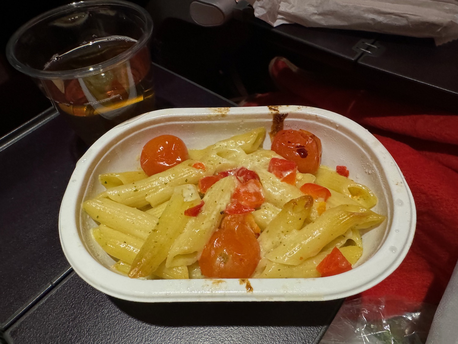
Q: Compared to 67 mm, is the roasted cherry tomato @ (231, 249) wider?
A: no
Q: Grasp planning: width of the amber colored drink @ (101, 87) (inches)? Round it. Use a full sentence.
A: A gripper closing on the amber colored drink @ (101, 87) needs an opening of about 2 in.
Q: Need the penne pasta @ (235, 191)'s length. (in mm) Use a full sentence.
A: Judging from the image, the penne pasta @ (235, 191) is about 133 mm long.
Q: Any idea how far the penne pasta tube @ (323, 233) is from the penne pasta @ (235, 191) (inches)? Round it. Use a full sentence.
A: Measured in 3D, the distance from the penne pasta tube @ (323, 233) to the penne pasta @ (235, 191) is 2 in.
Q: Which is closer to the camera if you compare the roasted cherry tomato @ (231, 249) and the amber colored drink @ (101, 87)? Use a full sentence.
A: In the comparison between the roasted cherry tomato @ (231, 249) and the amber colored drink @ (101, 87), the closer to the camera is the roasted cherry tomato.
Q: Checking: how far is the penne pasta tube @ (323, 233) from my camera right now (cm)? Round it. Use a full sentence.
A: The z-distance from the camera to the penne pasta tube @ (323, 233) is 17 cm.
